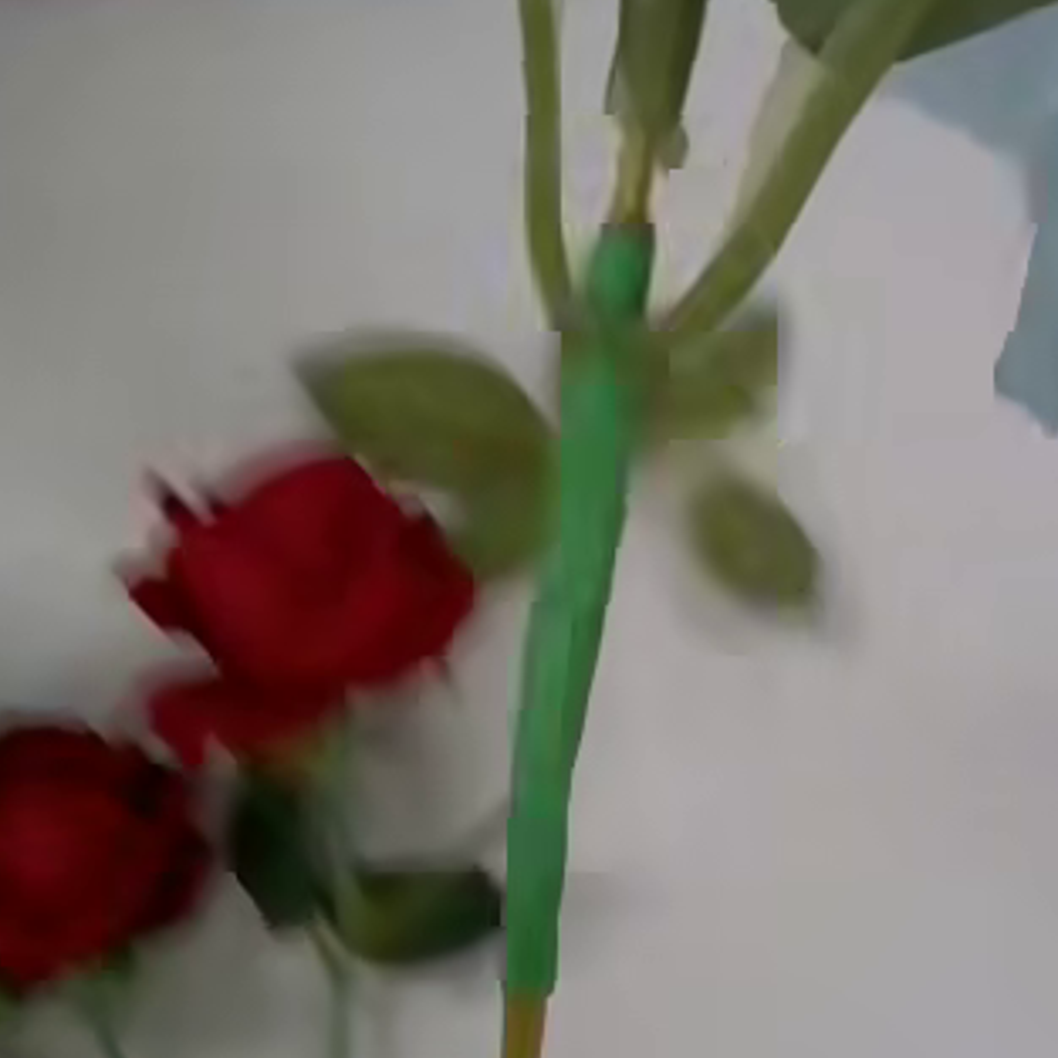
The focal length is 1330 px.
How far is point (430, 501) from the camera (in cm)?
38.4
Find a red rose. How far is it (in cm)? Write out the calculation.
Pixel: (295, 593)
Edge pixels: (177, 632), (455, 557)
Apparent size = √((455 - 177)² + (632 - 557)²) = 288 px
Physical size ≈ 7.5 cm
Distance = focal length · physical size / apparent size = 1330 · 7.5 / 288 = 34.6 cm
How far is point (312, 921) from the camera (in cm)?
38.2
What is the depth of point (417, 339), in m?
0.391
